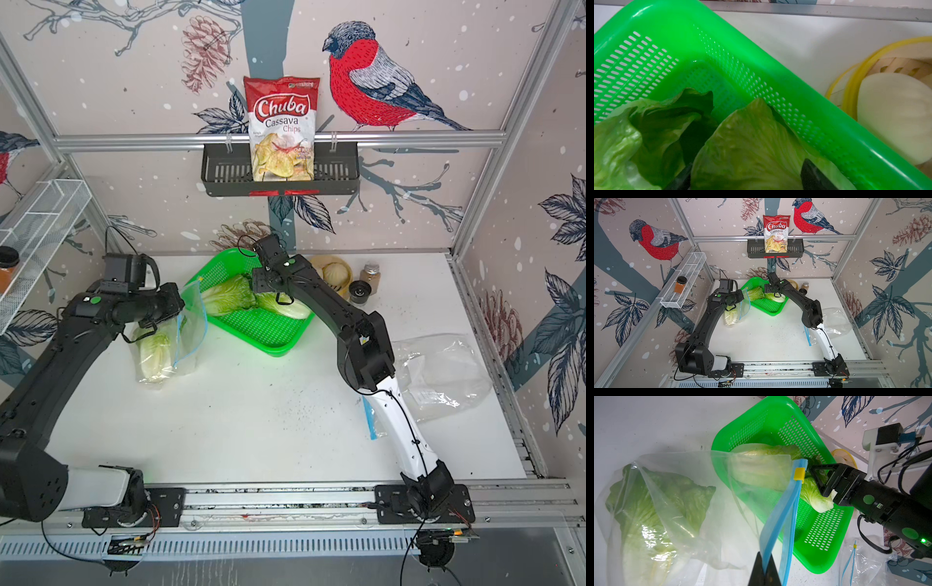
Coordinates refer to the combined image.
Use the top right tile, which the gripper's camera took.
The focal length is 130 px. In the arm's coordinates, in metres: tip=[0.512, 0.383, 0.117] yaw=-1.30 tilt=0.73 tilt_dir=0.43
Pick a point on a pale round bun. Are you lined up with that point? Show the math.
Pale round bun: at (895, 117)
Going straight down, the gripper lands at: (758, 147)
Gap right in the image ≈ 0.112 m
Gap up in the image ≈ 0.033 m
Image right, in the arm's axes = (cos(yaw), sin(yaw)) = (cos(-1.30), sin(-1.30)) = (0.267, -0.964)
Image up, in the arm's axes = (-sin(yaw), cos(yaw)) = (0.964, 0.267)
Move = gap right × image right + gap up × image up = 0.112 × (0.267, -0.964) + 0.033 × (0.964, 0.267) = (0.062, -0.099) m
Goal = tip + move = (0.512, 0.383) + (0.062, -0.099) = (0.574, 0.284) m
Distance to move = √(0.062² + (-0.099)²) = 0.117 m
Lined up (within 0.02 m)? 0.117 ≥ 0.02, so no
